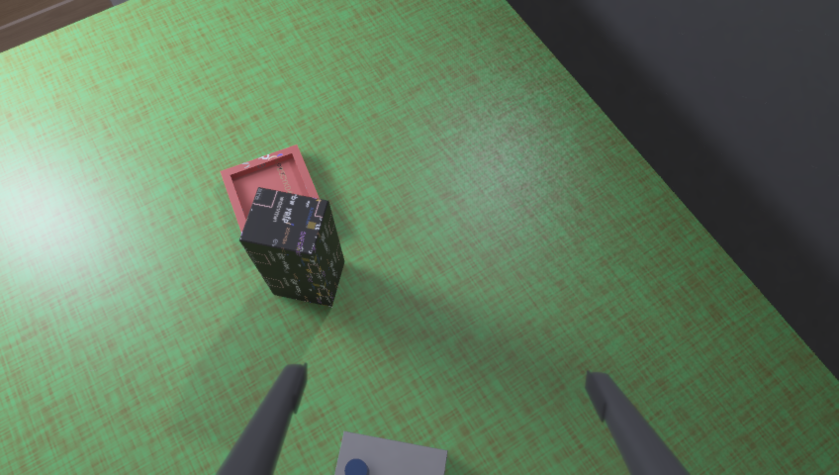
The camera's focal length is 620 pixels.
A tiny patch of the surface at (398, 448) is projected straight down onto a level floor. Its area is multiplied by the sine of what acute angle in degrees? 90
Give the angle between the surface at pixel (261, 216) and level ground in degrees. 0
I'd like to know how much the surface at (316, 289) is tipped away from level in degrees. 90
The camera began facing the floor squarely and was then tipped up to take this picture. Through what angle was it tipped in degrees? 24
